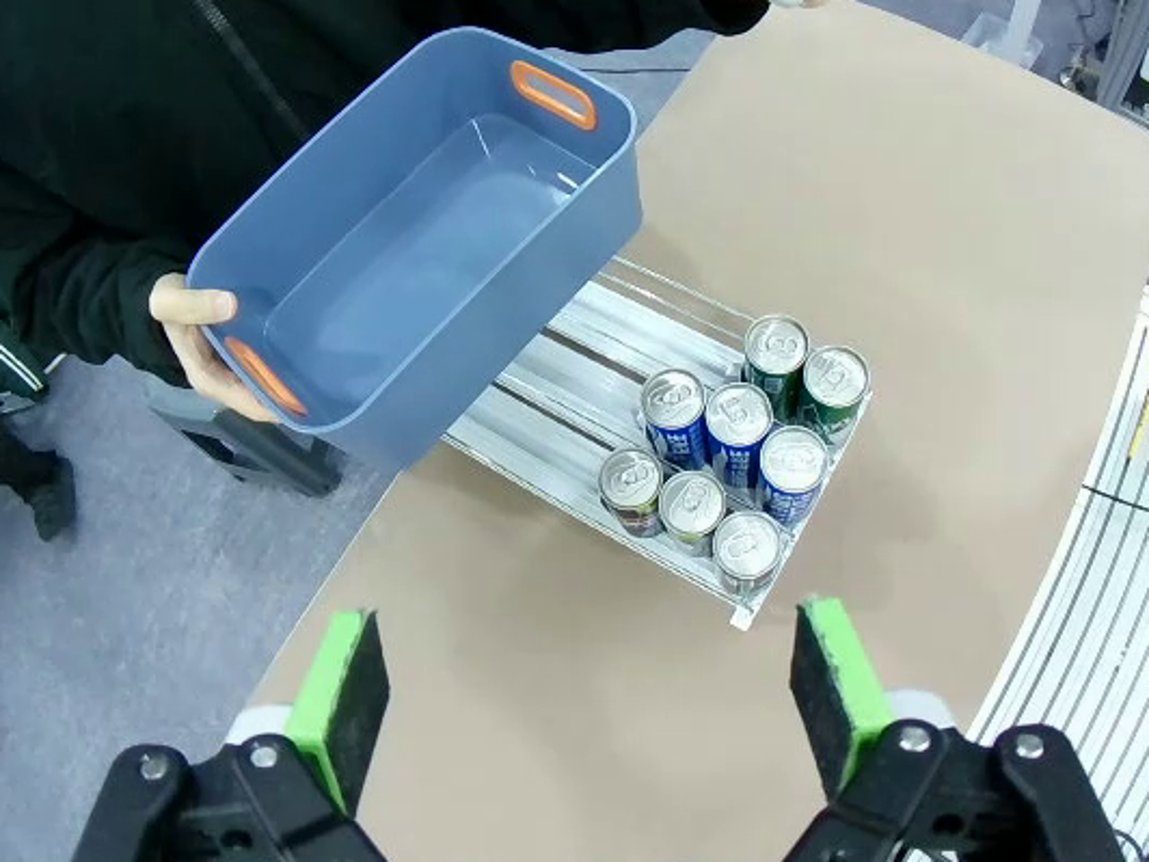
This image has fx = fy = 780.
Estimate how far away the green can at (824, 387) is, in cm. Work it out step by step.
Real size: about 5.1 cm
Opposite edges: (803, 377), (861, 406)
Apparent size = sqrt((861 - 803)^2 + (406 - 377)^2) = 65 px
Distance from the camera = focal length * real size / apparent size = 780 * 5.1 / 65 = 61.2 cm
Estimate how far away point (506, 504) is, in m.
0.739
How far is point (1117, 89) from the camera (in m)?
1.541
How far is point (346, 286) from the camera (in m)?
0.560
